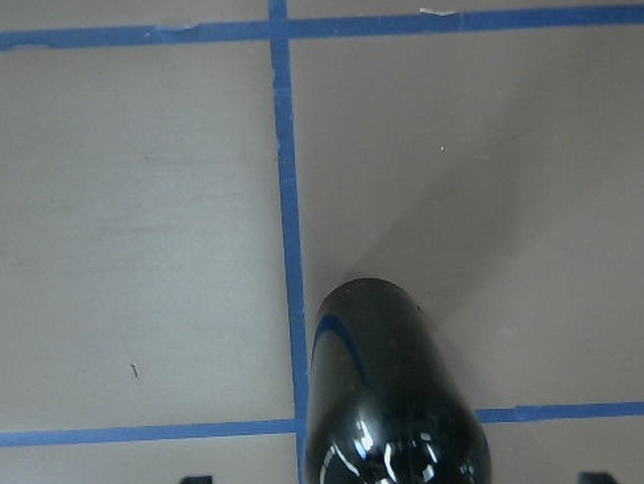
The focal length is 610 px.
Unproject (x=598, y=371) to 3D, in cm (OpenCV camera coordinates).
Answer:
(17.6, 8.2, 37.8)

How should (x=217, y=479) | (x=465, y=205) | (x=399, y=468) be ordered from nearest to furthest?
(x=399, y=468), (x=465, y=205), (x=217, y=479)

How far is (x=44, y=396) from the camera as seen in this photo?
38.6 centimetres

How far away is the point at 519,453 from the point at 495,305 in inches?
4.19

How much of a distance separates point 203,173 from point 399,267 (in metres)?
0.126

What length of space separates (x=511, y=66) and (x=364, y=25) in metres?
0.084

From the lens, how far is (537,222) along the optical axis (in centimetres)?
35.5

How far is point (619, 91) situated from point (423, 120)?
110 mm

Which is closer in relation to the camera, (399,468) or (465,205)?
(399,468)

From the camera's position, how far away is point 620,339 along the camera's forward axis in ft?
1.221

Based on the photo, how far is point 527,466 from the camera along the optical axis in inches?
15.55

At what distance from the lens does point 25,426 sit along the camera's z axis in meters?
0.392

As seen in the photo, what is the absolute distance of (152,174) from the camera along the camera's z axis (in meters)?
0.352

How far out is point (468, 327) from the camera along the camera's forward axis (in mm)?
372

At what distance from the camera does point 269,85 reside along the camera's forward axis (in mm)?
339

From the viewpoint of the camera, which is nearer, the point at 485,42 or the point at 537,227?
the point at 485,42

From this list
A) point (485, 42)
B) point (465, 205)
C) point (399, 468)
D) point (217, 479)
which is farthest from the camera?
point (217, 479)

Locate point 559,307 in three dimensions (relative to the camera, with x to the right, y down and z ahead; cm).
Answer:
(14.6, 4.0, 36.8)

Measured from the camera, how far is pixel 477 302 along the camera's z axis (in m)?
0.368

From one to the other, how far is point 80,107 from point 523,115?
24.5 centimetres

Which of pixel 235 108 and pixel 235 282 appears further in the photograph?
pixel 235 282

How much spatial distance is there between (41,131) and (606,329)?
1.156 ft

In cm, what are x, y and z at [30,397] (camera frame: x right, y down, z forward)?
(-18.3, 9.8, 38.7)
